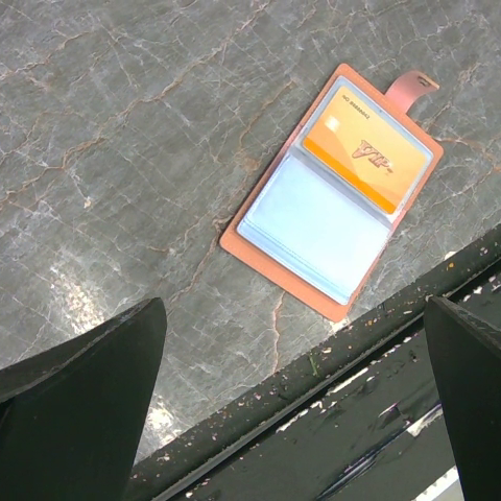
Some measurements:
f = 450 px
Prompt: Approach-axis distance from fingertips to the orange card at x=364, y=149, please. Use inches. Roughly is fine. Number only.
Response: 7

Prompt: Find the left/right offset of the orange card at x=364, y=149 relative to the tips of the gripper. Use inches. Roughly is fine.
Response: right by 2

